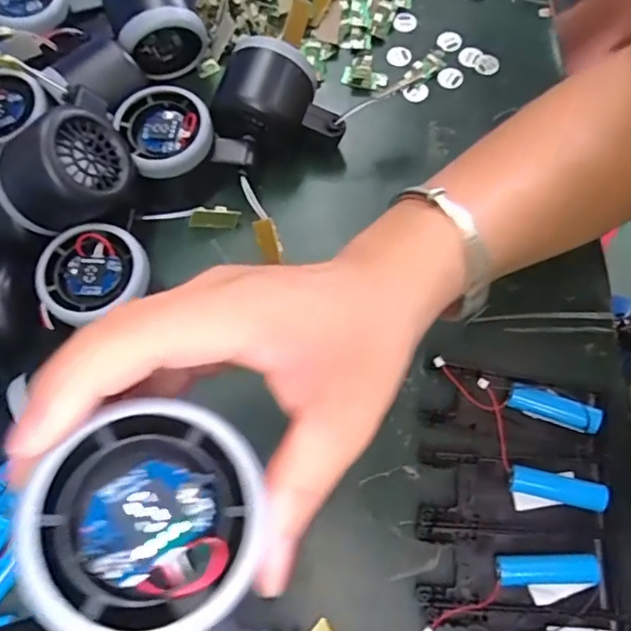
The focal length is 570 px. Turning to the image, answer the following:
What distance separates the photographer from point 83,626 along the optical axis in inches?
4.87

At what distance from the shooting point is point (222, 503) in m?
0.147

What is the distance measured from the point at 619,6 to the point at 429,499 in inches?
16.44

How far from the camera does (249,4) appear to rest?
0.399 m

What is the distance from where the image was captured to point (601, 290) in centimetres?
35.8

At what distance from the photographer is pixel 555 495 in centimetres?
30.6

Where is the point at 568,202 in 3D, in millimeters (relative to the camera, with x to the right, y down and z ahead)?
(117, -52, 265)

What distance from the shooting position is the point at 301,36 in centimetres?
41.0

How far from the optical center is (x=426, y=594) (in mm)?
296

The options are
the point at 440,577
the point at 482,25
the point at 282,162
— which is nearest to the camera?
the point at 440,577

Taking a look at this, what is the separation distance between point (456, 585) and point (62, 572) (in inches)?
9.13

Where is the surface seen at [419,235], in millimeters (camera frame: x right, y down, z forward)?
(40, -31, 219)

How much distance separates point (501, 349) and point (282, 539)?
0.745ft

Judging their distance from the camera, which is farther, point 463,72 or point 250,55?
point 463,72

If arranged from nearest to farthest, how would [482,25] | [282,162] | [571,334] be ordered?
[571,334] < [282,162] < [482,25]

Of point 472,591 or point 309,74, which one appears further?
point 309,74

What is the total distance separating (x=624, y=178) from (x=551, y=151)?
4.1 centimetres

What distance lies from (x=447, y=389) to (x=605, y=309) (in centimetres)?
11.3

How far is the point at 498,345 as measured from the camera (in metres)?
0.344

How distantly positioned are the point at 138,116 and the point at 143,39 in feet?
0.217

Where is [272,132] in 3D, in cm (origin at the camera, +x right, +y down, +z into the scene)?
(-2.7, -11.6, 36.2)

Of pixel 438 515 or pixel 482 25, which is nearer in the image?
pixel 438 515

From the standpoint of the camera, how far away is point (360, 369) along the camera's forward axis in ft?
0.584
